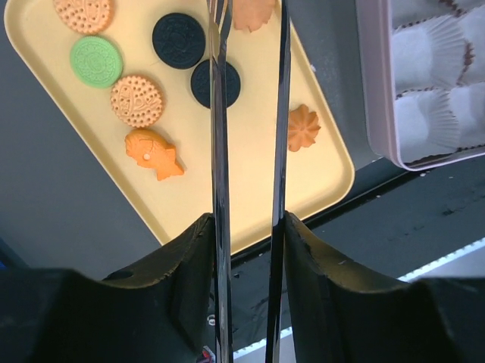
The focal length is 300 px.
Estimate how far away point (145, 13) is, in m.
0.257
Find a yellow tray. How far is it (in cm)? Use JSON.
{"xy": [170, 203], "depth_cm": 32.0}
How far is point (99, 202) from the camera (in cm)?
31.8
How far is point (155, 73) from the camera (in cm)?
27.4
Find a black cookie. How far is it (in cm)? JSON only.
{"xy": [177, 37], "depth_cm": 25.5}
